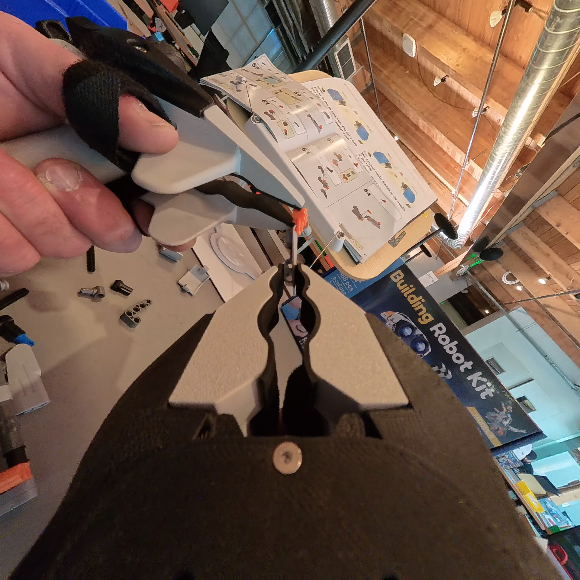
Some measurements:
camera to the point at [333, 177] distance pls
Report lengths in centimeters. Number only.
35.1

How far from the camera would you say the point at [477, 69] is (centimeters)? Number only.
295.2

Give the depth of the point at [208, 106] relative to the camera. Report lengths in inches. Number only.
4.7

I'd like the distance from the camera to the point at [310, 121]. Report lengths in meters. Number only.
0.353

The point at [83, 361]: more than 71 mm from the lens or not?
yep

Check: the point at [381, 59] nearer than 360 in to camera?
yep

